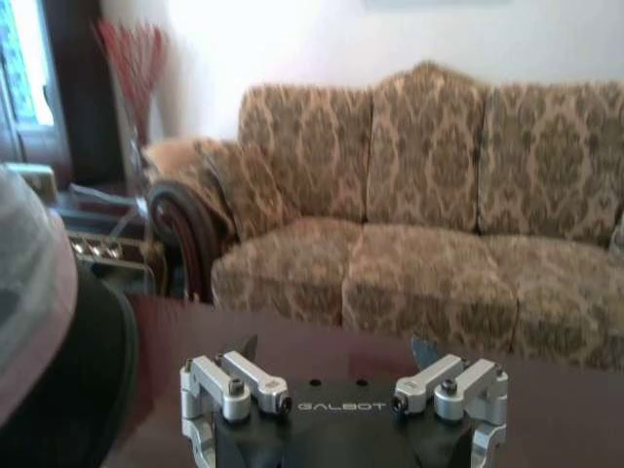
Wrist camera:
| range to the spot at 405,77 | 1.69 m |
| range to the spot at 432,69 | 1.74 m |
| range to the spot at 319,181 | 1.74 m |
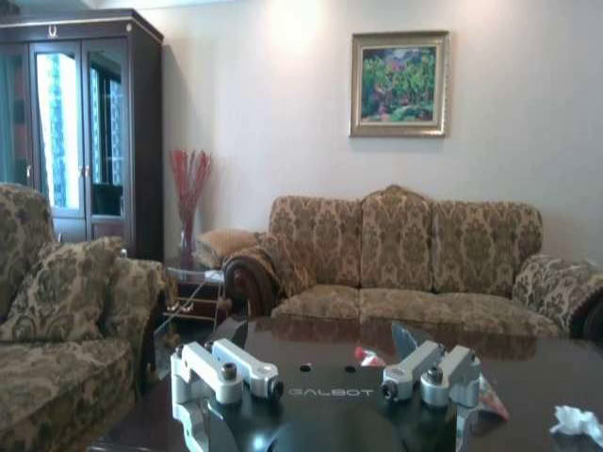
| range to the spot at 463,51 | 2.60 m |
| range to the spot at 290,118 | 2.84 m |
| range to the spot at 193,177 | 2.91 m |
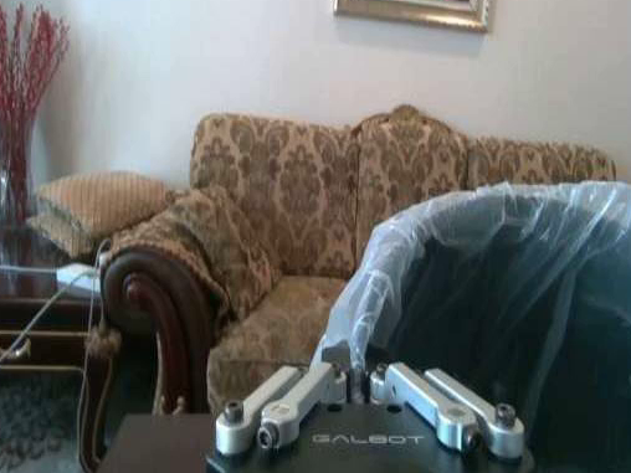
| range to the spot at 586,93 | 2.22 m |
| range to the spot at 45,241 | 1.75 m |
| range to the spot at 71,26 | 2.00 m |
